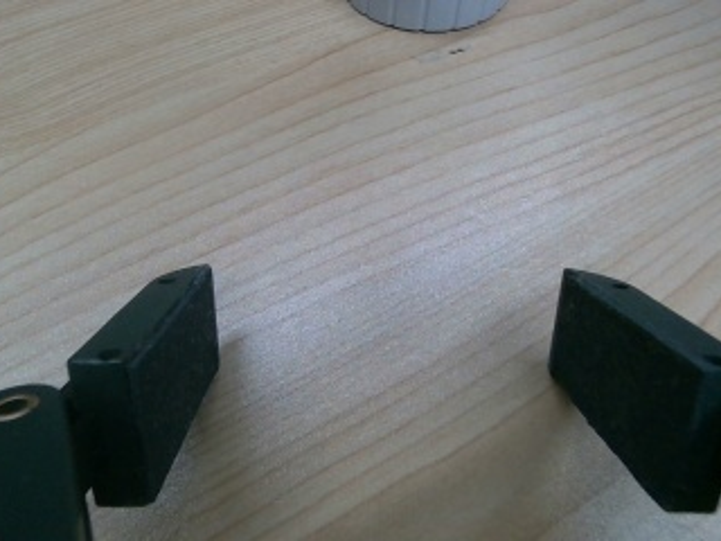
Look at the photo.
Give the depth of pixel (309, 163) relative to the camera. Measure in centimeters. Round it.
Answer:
Approx. 14 centimeters
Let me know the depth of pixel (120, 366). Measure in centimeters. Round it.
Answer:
Approx. 6 centimeters
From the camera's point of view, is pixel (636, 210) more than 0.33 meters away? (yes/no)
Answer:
No
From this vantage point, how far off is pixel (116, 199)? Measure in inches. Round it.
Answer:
Approx. 5 inches
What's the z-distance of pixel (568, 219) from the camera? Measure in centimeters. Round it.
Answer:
Approx. 14 centimeters
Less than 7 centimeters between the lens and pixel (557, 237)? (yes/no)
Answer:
No
